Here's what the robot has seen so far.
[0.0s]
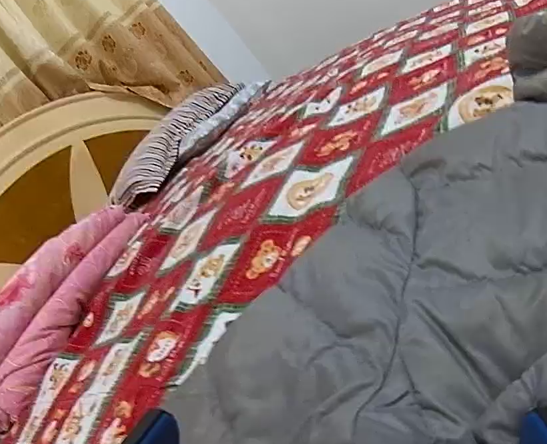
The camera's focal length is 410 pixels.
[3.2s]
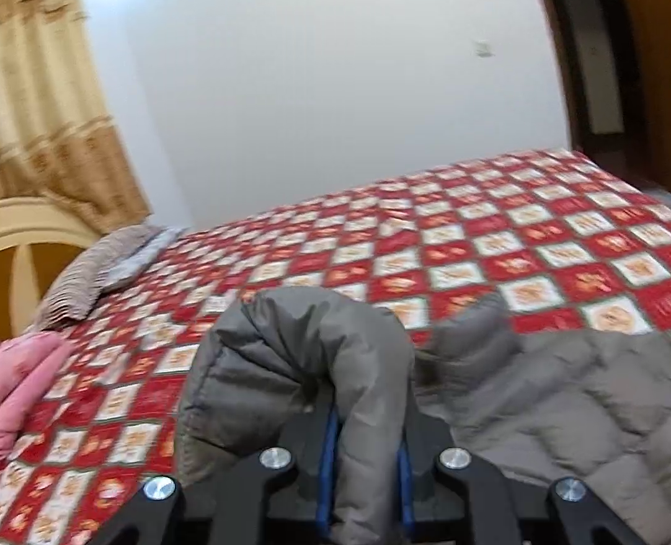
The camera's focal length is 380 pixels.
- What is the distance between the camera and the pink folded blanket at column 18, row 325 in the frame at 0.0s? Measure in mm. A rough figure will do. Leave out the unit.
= 586
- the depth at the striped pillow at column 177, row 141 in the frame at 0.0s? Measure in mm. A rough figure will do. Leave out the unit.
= 1220
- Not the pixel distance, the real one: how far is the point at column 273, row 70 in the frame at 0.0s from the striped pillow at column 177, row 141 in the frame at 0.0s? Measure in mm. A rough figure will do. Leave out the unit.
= 1307
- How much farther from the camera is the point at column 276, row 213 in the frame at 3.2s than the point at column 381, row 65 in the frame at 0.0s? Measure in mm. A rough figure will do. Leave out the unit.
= 721
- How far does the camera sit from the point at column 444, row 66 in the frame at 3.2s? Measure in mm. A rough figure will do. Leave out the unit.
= 1816
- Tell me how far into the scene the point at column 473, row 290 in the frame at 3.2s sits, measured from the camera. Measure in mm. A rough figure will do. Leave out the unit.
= 526
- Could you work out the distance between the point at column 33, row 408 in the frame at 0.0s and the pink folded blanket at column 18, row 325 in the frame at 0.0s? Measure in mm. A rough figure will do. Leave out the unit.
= 167
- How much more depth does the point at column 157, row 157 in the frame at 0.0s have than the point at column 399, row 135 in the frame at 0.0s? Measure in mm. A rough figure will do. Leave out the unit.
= 803
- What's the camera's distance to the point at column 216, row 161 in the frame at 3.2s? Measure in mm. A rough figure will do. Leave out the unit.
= 2234
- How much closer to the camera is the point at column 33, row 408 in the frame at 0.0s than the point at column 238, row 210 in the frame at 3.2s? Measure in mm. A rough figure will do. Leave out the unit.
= 1879
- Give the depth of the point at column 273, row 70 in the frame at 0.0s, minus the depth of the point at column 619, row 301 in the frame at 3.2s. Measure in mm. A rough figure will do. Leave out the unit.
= 1929
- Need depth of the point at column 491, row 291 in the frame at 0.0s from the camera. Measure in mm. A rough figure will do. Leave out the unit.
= 114
